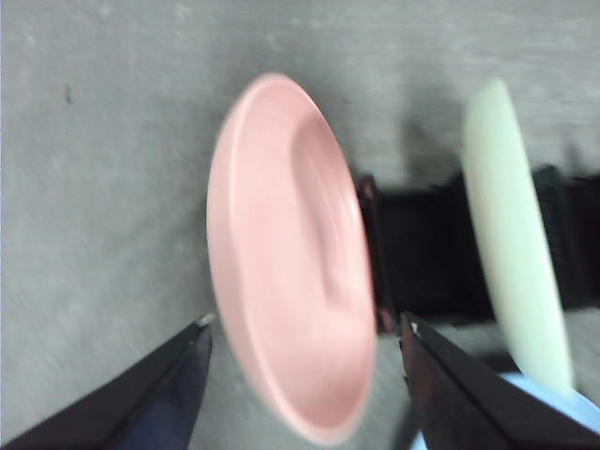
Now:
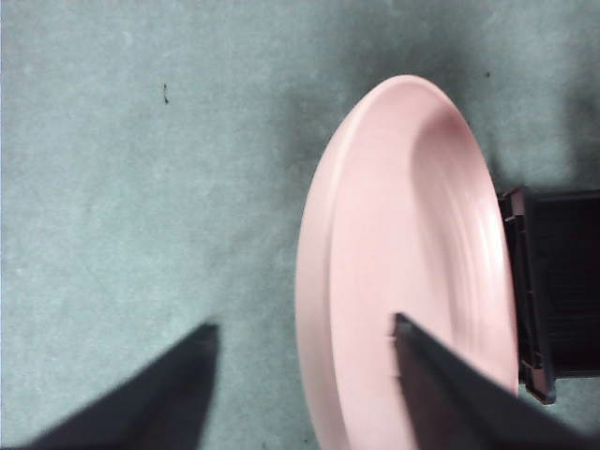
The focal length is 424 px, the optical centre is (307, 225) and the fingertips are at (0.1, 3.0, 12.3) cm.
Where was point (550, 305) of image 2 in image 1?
[396, 275]
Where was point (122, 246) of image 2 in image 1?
[18, 235]
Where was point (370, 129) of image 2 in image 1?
[256, 121]
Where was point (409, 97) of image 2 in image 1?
[285, 97]
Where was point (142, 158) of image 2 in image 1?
[42, 151]
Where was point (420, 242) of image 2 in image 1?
[298, 219]
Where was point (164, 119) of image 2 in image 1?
[66, 117]
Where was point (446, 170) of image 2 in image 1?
[317, 163]
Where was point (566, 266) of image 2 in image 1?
[406, 245]
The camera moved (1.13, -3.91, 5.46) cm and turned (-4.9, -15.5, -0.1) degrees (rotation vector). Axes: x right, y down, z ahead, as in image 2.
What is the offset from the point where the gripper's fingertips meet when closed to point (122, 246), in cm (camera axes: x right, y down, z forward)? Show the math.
In image 1: (18, 235)
Lens distortion: small
Corrected for the turn = (18, 235) rotated by (4.9, 15.5, 0.1) degrees = (163, 199)
Shift in y = 199 - 246 = -47 px
Pixels from centre = 199 - 225 = -26 px
Depth = (focal length * move down - pixels from centre * move ahead) / shift = (424 * (-3.91) - (-26) * 5.46) / (-47) = (-1657.84 - (-141.96)) / (-47) = -1515.88 / (-47) = 32.3 cm
Right of the camera = (x - centre x) * depth / focal length = (122 - 307) * 32.3 / 424 = -14.1 cm
Down from the camera = (y - centre y) * depth / focal length = (246 - 225) * 32.3 / 424 = 1.6 cm
Offset = (right, down, depth) - fingertips = (-14.1, 1.6, 32.3) - (0.1, 3.0, 12.3) = (-14.2, -1.4, 20.0) cm
Between the fingers? no
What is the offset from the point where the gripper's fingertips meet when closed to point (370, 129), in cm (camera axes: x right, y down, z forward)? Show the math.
In image 1: (256, 121)
Lens distortion: small
Corrected for the turn = (256, 121) rotated by (4.9, 15.5, 0.1) degrees = (372, 81)
Shift in y = 81 - 129 = -48 px
Pixels from centre = 81 - 225 = -144 px
Depth = (focal length * move down - pixels from centre * move ahead) / shift = (424 * (-3.91) - (-144) * 5.46) / (-48) = (-1657.84 - (-786.24)) / (-48) = -871.6 / (-48) = 18.2 cm
Right of the camera = (x - centre x) * depth / focal length = (370 - 307) * 18.2 / 424 = 2.7 cm
Down from the camera = (y - centre y) * depth / focal length = (129 - 225) * 18.2 / 424 = -4.1 cm
Offset = (right, down, depth) - fingertips = (2.7, -4.1, 18.2) - (0.1, 3.0, 12.3) = (2.6, -7.1, 5.9) cm
Between the fingers? no
